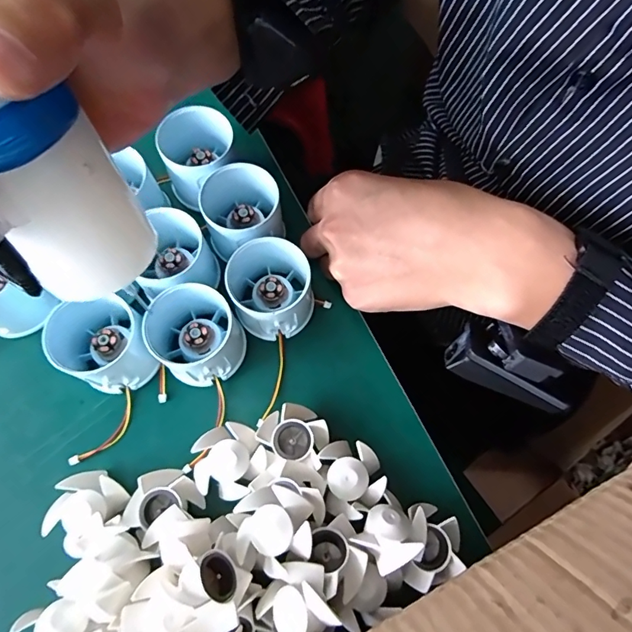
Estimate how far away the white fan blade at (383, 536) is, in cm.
24.6
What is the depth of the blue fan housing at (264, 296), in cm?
29.3
